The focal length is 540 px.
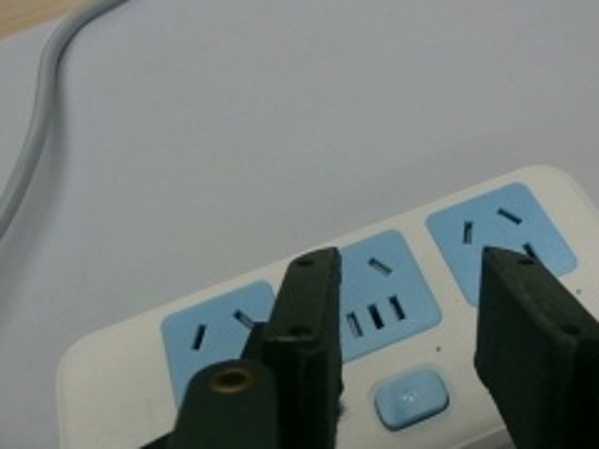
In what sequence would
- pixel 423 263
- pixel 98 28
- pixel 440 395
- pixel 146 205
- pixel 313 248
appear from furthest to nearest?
pixel 98 28 > pixel 146 205 > pixel 313 248 > pixel 423 263 > pixel 440 395

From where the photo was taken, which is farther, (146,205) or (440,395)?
(146,205)

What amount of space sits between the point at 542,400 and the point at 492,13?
0.227 meters

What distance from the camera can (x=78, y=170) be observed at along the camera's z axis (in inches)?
9.74

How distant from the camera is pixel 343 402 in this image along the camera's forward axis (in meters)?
0.137

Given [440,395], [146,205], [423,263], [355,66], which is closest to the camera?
[440,395]

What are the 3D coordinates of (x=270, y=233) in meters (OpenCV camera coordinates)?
(-0.010, 0.004, 0.208)

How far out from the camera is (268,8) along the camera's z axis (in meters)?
0.286

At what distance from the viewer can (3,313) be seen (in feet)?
0.700

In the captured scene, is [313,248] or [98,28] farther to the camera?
[98,28]

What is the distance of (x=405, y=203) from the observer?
0.663 feet

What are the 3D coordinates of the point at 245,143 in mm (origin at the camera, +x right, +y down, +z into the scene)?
(-22, -34, 236)

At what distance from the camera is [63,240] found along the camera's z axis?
8.94 inches

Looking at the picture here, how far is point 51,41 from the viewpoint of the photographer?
0.294 m

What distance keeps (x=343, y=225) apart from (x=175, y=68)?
12.7 centimetres

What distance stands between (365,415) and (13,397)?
0.418ft

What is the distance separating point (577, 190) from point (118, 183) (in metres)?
0.179

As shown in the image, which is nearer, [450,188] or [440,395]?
[440,395]

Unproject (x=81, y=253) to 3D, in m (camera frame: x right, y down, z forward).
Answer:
(-0.084, 0.012, 0.222)

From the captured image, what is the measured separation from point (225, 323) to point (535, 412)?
10.1cm

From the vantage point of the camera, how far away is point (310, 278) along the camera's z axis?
9.2 centimetres

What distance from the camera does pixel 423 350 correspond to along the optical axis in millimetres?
139

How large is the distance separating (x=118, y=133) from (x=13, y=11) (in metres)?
0.179
